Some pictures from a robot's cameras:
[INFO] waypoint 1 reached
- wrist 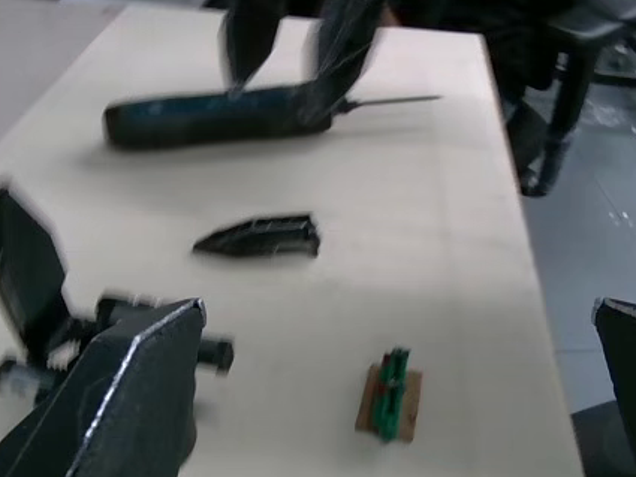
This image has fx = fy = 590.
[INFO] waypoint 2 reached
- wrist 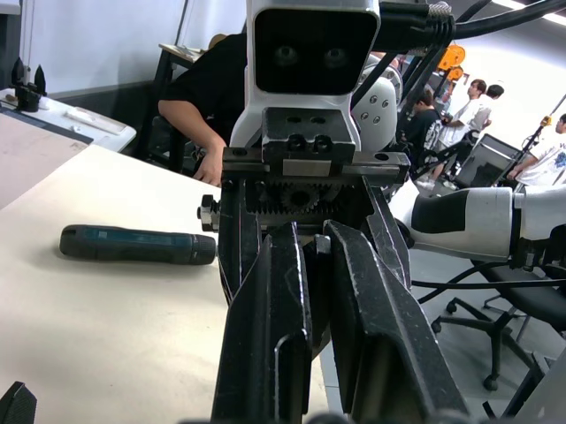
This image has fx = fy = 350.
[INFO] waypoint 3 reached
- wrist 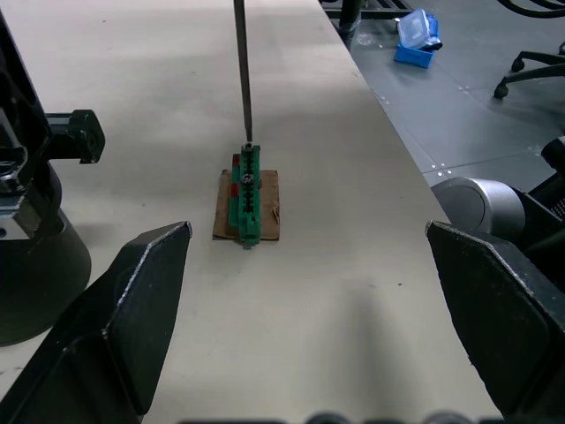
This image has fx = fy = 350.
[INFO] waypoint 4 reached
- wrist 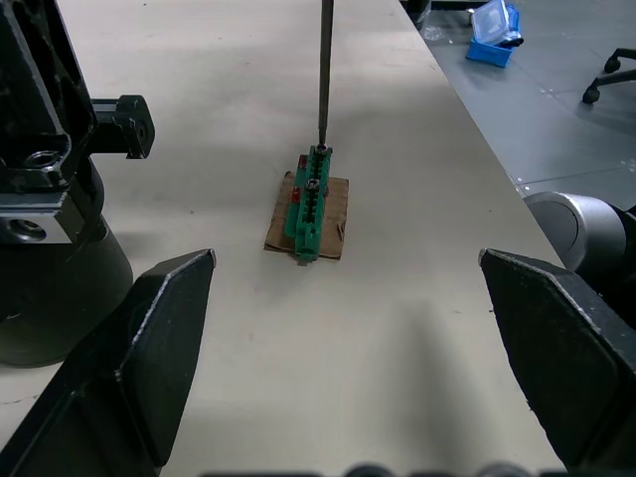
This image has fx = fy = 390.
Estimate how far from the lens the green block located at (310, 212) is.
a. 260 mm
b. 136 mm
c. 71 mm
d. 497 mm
b. 136 mm
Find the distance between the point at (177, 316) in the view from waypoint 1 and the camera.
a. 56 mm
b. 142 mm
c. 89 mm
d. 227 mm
c. 89 mm
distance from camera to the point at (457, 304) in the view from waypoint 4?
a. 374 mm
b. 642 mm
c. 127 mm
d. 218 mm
c. 127 mm
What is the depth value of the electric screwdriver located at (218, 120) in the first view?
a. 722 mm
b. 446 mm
b. 446 mm
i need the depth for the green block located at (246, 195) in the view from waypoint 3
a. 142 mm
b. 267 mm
a. 142 mm
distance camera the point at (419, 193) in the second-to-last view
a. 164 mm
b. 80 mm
a. 164 mm
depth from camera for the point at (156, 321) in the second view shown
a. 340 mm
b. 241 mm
a. 340 mm
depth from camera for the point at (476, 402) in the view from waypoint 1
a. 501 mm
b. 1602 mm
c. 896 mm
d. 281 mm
d. 281 mm
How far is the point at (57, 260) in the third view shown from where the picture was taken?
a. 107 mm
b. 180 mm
a. 107 mm
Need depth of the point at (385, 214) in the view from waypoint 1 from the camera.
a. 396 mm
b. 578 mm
a. 396 mm
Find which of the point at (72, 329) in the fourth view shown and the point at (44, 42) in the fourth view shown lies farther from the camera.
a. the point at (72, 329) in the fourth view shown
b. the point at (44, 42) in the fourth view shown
a. the point at (72, 329) in the fourth view shown
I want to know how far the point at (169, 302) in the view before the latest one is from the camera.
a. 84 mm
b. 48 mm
a. 84 mm
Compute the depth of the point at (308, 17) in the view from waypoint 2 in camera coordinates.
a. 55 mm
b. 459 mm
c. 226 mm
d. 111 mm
d. 111 mm
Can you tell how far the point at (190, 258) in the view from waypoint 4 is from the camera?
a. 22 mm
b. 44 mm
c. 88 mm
c. 88 mm
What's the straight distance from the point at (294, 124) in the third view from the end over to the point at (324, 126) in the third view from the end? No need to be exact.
12 mm.
